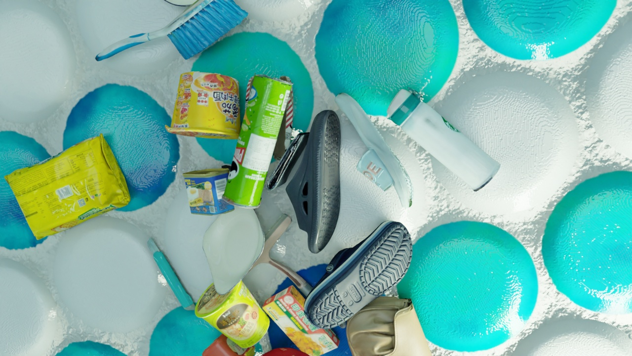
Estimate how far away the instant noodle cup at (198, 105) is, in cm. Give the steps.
Edges: (165, 126), (240, 126)
Real size across the view: about 14.1 cm
Apparent size = 240 - 165 = 75 px
Focal length: about 450 px
Distance = focal length * real size / apparent size = 450 * 14.1 / 75 = 84.6 cm
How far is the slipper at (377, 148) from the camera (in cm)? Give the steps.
Edges: (340, 93), (411, 203)
Real size across the view: about 24.1 cm
Apparent size = sqrt((411 - 340)^2 + (203 - 93)^2) = 131 px
Distance = focal length * real size / apparent size = 450 * 24.1 / 131 = 82.8 cm
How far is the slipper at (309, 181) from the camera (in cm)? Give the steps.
Edges: (317, 114), (317, 253)
Real size across the view: about 26.3 cm
Apparent size = 253 - 114 = 139 px
Distance = focal length * real size / apparent size = 450 * 26.3 / 139 = 85.1 cm
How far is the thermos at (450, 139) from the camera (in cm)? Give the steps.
Edges: (393, 99), (490, 180)
Real size across the view: about 23.1 cm
Apparent size = sqrt((490 - 393)^2 + (180 - 99)^2) = 126 px
Distance = focal length * real size / apparent size = 450 * 23.1 / 126 = 82.5 cm
